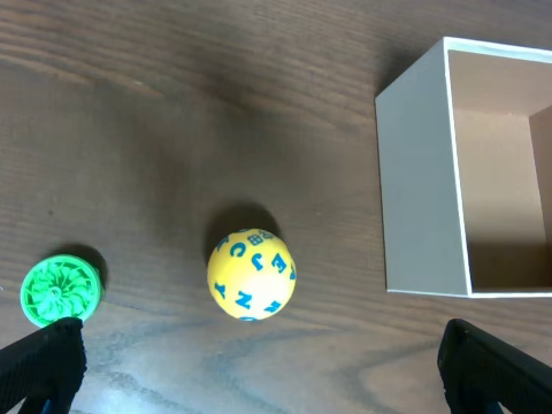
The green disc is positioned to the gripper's left.
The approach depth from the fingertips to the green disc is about 133 millimeters.
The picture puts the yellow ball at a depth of 252 millimeters.
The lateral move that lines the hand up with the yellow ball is 4 millimeters left.
